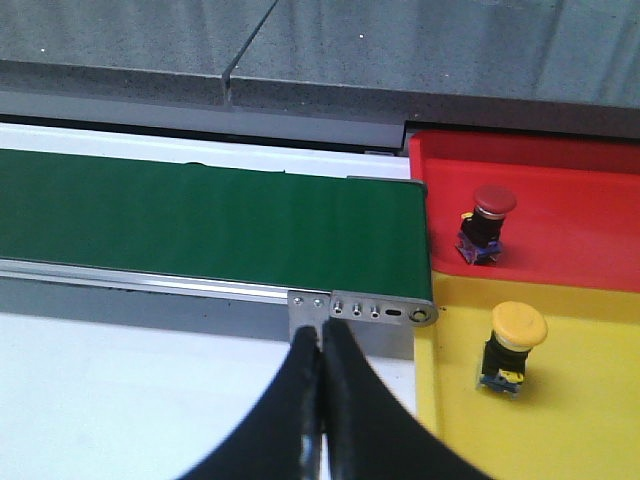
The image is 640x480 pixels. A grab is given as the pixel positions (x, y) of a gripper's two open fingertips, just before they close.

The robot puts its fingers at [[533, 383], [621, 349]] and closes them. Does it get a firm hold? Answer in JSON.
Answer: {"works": false, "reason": "slips"}

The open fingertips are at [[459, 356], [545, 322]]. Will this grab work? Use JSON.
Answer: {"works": true}

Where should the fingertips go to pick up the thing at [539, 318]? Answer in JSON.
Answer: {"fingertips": [[469, 328], [550, 366]]}

